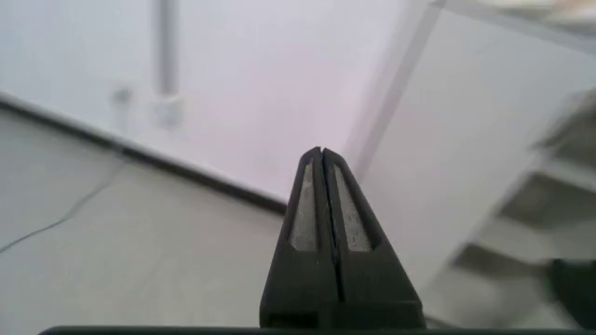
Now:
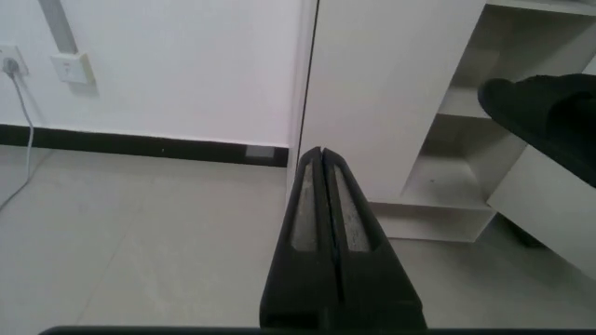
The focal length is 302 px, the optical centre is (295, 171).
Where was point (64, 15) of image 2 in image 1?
[173, 66]
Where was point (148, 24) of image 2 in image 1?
[236, 82]
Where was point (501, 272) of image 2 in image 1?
out of view
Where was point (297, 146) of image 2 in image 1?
hidden
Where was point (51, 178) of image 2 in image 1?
[135, 189]
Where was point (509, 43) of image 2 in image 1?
out of view
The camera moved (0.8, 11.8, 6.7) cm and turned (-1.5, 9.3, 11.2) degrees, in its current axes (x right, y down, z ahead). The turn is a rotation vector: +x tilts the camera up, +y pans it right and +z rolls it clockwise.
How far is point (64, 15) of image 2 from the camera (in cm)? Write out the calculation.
In image 1: (173, 66)
Lens distortion: small
Without the rotation = (173, 66) rotated by (1.5, -9.3, -11.2) degrees = (89, 81)
Disparity in y = 81 - 15 = 66 px
Pixels from centre = 81 - 171 = -90 px
Depth = (focal length * move down - pixels from centre * move ahead) / disparity = (302 * 11.8 - (-90) * 6.7) / 66 = (3563.6 - (-603)) / 66 = 4166.6 / 66 = 63.1 cm
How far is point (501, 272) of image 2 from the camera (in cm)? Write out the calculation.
In image 1: out of view, so can't triangulate
Depth: about 70.1 cm
